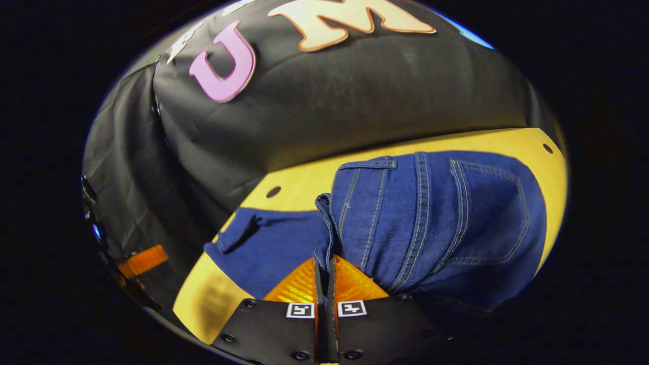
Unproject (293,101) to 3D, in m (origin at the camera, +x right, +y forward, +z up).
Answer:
(-0.075, 0.331, 0.229)

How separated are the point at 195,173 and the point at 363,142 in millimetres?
702

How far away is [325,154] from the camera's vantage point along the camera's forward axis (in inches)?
16.46

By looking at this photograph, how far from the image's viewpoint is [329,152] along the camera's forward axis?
1.343 ft

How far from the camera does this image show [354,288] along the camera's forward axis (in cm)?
8.3

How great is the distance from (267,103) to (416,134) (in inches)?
14.62

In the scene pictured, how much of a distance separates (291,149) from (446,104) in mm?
419

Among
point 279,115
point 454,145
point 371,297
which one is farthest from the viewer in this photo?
point 279,115

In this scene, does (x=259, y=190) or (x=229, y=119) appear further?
(x=259, y=190)

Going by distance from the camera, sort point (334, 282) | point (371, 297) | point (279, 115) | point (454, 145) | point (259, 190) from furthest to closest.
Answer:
1. point (259, 190)
2. point (279, 115)
3. point (454, 145)
4. point (334, 282)
5. point (371, 297)

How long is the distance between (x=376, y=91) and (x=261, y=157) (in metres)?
0.382

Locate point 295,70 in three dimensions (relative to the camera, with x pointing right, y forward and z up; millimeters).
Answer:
(-65, 268, 293)

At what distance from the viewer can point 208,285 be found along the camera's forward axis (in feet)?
0.713

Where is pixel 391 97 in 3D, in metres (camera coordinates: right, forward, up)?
(0.139, 0.274, 0.213)

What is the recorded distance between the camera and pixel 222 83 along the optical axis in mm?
303

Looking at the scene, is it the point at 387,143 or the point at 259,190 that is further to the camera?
the point at 259,190

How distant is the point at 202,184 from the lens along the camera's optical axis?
1.985 ft

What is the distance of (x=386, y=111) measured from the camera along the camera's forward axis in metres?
0.300

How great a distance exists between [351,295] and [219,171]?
0.656 meters

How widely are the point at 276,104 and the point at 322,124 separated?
133 millimetres

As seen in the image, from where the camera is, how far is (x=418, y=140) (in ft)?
1.083

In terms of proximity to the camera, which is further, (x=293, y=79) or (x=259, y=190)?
(x=259, y=190)

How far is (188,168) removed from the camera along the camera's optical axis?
53.9 cm
